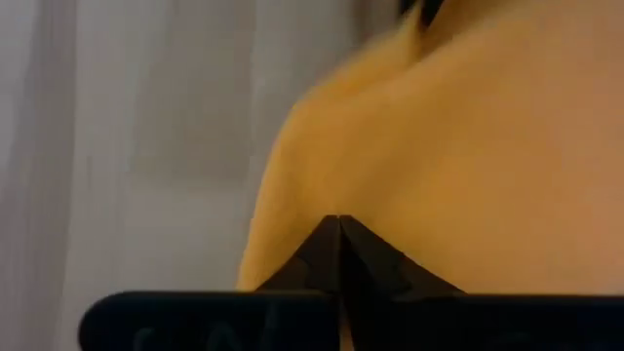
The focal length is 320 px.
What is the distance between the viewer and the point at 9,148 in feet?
0.364

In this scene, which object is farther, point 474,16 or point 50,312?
point 474,16

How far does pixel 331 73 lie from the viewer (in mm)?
129

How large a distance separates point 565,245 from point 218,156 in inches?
5.38

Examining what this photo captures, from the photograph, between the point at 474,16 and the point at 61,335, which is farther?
the point at 474,16

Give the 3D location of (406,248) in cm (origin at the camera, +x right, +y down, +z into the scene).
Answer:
(3.4, 2.6, 11.6)

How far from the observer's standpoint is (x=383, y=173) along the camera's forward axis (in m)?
0.121

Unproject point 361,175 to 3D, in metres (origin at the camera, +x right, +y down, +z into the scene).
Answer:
(0.018, -0.001, 0.120)

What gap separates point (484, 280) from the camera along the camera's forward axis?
0.382 feet

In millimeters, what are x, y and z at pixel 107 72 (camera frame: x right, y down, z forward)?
(-80, -41, 121)

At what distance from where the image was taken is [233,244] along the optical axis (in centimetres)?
11.3

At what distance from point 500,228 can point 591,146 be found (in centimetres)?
5.2

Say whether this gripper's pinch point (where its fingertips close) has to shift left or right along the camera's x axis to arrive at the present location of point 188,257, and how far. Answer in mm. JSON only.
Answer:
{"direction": "left", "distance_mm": 54}

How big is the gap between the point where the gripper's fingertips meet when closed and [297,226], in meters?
0.017

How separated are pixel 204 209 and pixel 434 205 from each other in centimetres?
8.6

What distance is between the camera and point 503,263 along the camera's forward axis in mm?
118

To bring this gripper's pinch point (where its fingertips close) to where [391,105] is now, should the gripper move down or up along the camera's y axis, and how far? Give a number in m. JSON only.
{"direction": "up", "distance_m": 0.047}

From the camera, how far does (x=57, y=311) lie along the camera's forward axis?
4.08 inches

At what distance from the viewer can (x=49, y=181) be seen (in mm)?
110

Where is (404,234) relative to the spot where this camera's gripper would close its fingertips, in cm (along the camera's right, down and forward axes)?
(2.3, 0.2, 0.7)

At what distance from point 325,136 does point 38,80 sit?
0.110 metres

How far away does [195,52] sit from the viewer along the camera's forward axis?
0.413 ft

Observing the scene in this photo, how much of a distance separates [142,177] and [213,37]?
0.205 ft

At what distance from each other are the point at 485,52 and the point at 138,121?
0.140 metres
